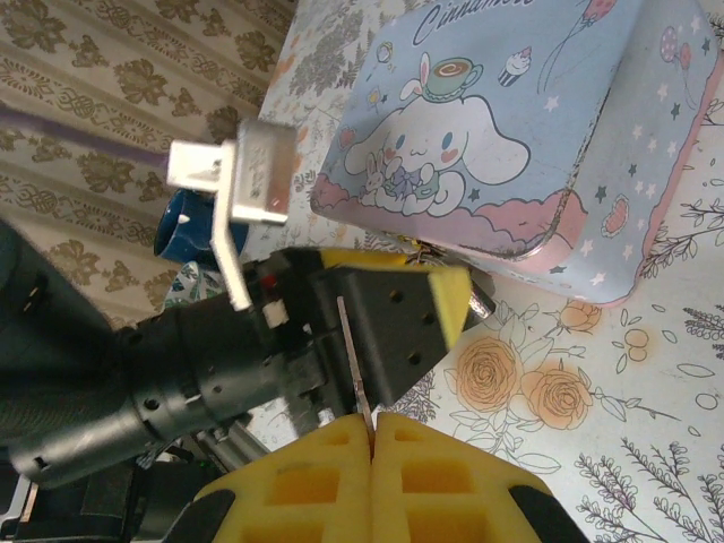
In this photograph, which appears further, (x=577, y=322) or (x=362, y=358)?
(x=577, y=322)

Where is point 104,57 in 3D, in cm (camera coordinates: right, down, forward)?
(-36.8, -30.2, 61.7)

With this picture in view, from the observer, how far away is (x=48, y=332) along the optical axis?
0.425 ft

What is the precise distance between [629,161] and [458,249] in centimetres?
7.0

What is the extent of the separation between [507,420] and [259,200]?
15.4cm

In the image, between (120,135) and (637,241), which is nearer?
(637,241)

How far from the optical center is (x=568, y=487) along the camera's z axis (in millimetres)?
184

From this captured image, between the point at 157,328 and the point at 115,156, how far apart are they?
55.9 cm

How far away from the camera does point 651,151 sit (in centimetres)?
16.8

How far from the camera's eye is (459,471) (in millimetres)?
70

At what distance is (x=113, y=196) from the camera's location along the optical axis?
634mm

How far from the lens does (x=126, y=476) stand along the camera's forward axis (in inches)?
13.63

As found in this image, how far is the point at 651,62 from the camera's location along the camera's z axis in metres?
0.152

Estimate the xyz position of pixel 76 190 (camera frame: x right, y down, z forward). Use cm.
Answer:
(-40.1, -11.2, 60.7)

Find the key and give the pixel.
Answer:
[353,360]

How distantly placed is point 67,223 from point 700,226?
69.6 centimetres

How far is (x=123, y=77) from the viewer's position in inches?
24.87

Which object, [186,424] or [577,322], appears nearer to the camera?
[186,424]
